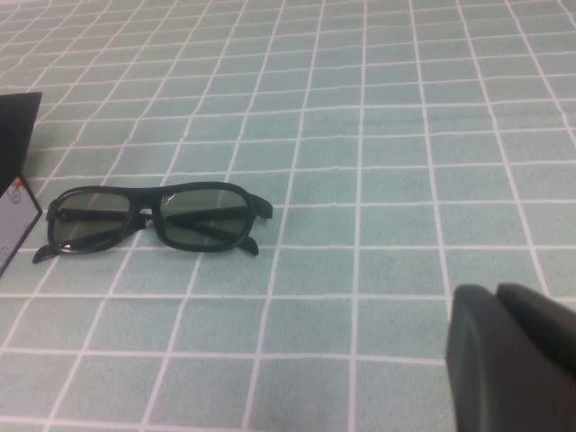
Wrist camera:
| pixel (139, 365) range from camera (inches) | 11.0 |
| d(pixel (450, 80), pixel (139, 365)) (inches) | 13.4 |
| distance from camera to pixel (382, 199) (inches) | 13.9 |
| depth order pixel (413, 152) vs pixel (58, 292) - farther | pixel (413, 152) |
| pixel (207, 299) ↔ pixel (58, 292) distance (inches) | 3.7 |
